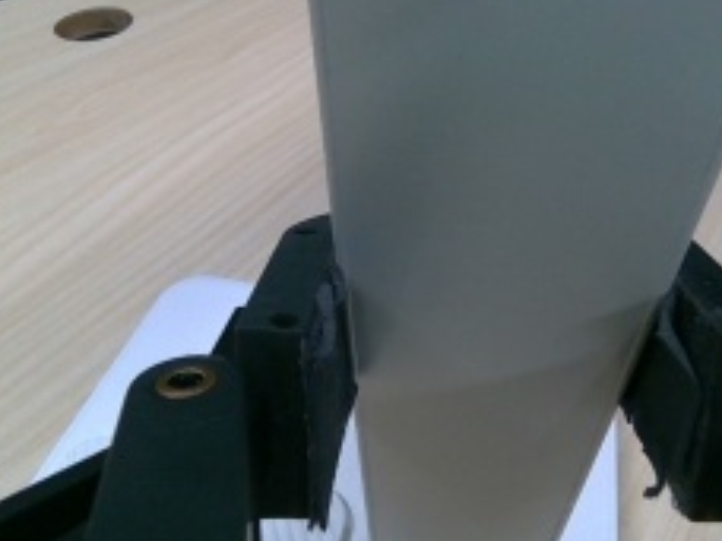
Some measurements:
How far back from the lens is the surface at (20, 166)? I need it in cm. Digits only.
35.3

Camera-to-surface at (58, 20) range? I need it in cm. Digits only.
46.8

Between the surface at (429, 504) and the surface at (587, 378), which is nearer the lens?
surface at (587, 378)

